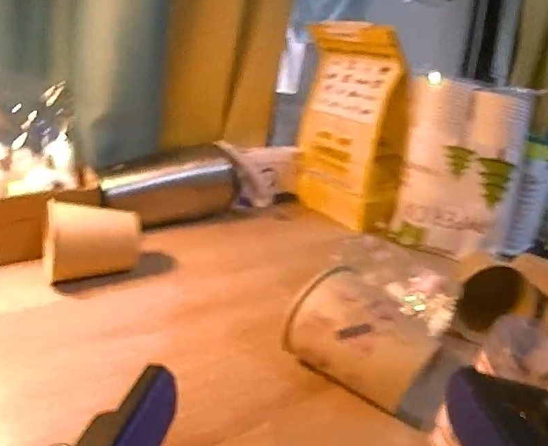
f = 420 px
- Can you estimate how far the surface at column 225, row 20 is from the surface at column 523, row 23?
- 103.1 cm
- Kindly provide the distance between the surface at column 427, row 201 and the surface at column 178, row 259.
- 29.1 cm
- the depth at the surface at column 285, row 172?
- 59.7 cm
- Order the surface at column 427, row 201 and the surface at column 508, row 2 by distance to the camera: which is closest?
- The surface at column 427, row 201
- From the surface at column 508, row 2, how far is the surface at column 285, row 172?
- 110.4 cm
- From where this photo was taken, how far away is the surface at column 71, row 40?
- 40.6 cm
- Find the distance between the surface at column 225, row 20 and the camera.
- 45.1 cm
